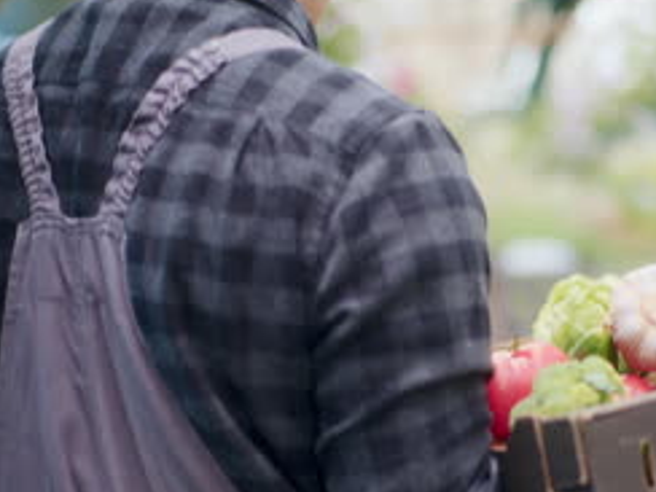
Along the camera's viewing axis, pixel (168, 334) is 1.74m out.
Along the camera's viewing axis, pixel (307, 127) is 1.73m out.
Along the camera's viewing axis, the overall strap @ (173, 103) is 1.77m out.
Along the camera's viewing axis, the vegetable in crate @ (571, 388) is 1.84m out.
